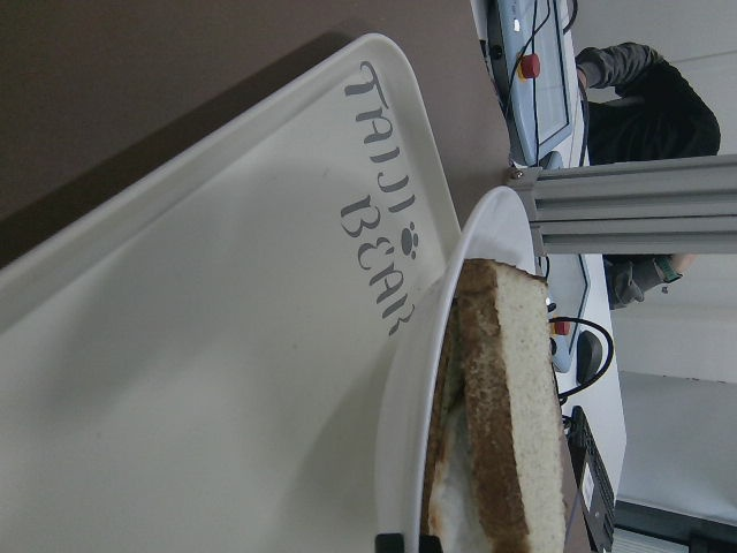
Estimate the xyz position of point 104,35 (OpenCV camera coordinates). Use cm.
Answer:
(-7.5, -7.0, 15.2)

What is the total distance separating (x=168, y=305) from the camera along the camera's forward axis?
0.558ft

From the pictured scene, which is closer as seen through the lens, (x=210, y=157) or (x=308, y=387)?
(x=210, y=157)

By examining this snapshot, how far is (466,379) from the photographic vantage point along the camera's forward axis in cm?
18.3

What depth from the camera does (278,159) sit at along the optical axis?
209 millimetres

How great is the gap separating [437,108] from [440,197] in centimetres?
5.5

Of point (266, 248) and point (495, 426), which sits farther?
point (266, 248)

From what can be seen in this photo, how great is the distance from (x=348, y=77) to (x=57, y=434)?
18.4cm

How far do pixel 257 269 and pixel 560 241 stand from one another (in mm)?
307

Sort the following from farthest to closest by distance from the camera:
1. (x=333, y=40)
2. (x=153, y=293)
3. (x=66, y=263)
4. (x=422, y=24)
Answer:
(x=422, y=24)
(x=333, y=40)
(x=153, y=293)
(x=66, y=263)

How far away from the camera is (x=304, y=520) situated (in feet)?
0.74

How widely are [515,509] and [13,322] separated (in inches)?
6.09

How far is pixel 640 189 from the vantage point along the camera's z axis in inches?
14.93

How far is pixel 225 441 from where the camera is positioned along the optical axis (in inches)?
7.49

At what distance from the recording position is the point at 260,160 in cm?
20.1

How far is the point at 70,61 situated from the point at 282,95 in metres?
0.07

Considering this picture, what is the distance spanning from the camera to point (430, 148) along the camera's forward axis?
294 millimetres

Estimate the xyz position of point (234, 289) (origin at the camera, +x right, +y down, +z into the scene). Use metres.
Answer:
(-0.048, 0.004, 0.192)

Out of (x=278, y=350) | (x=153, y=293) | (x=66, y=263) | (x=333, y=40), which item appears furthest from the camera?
(x=333, y=40)

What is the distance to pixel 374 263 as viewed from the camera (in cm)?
26.6

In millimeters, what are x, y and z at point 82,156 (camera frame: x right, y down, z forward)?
(-79, -34, 147)

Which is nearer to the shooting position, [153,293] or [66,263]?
[66,263]
